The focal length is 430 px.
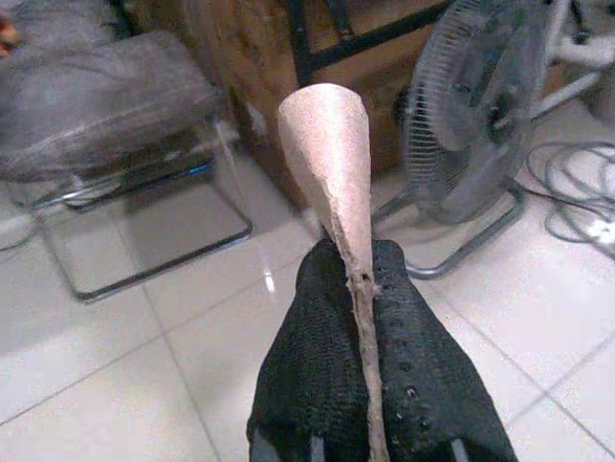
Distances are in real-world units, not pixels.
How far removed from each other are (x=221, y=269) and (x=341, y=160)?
96.4cm

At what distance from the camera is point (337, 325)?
0.210 ft

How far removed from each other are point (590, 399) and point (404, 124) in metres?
0.597

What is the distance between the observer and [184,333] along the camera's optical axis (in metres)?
0.917

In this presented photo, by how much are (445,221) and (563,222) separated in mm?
365

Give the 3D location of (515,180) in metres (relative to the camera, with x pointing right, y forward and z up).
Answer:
(0.549, 1.104, 0.132)

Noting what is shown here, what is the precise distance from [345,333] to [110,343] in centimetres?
98.4

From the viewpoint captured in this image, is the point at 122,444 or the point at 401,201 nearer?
the point at 122,444

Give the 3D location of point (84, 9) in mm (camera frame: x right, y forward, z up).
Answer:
(-632, 1213, 627)

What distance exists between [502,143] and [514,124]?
40 millimetres

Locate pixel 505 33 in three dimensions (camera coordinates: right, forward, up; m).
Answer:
(0.348, 0.737, 0.348)

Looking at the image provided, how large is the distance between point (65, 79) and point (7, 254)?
0.530 m

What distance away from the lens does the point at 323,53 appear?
695 millimetres

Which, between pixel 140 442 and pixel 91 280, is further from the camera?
pixel 91 280

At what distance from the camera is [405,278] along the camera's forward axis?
2.83 inches

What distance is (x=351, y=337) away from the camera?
6.3 centimetres

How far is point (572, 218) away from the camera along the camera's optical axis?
99.9 cm

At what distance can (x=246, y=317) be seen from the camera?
925 millimetres

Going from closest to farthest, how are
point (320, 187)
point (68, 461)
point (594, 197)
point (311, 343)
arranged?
point (311, 343)
point (320, 187)
point (68, 461)
point (594, 197)

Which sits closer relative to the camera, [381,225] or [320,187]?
[320,187]

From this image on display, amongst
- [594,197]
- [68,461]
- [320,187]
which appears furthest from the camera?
[594,197]

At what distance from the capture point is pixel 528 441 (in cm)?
71.6

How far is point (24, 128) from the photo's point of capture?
0.775m
